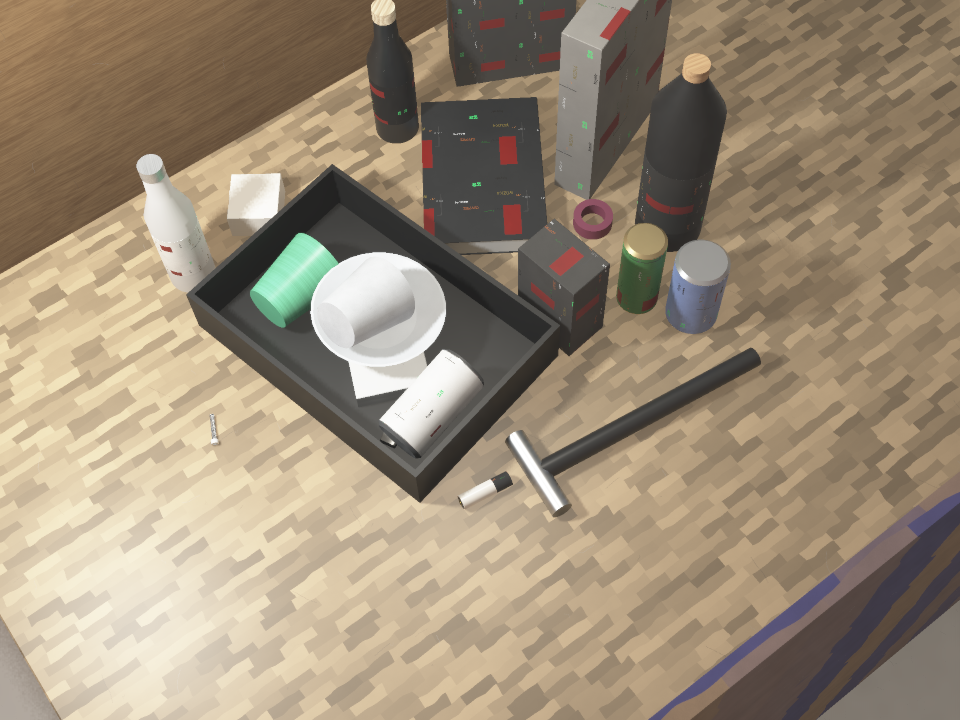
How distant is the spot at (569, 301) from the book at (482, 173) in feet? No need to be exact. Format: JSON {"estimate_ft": 1}
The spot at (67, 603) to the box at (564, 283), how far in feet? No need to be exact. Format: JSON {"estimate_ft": 2}
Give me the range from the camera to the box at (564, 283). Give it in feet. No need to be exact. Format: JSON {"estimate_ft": 5}
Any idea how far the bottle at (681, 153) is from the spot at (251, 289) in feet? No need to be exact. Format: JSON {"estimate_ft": 2}
